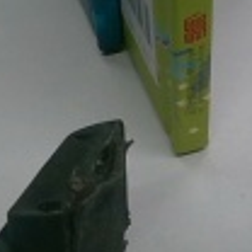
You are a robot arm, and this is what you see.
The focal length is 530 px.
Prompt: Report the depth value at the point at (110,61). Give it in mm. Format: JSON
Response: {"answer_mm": 233}

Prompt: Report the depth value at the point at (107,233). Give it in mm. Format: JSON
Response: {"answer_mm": 91}

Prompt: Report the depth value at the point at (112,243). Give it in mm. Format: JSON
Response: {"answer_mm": 93}

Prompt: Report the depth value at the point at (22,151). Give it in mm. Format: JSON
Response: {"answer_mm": 190}

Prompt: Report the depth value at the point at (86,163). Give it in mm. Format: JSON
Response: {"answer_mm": 88}

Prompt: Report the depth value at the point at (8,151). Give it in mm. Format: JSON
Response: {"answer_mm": 190}

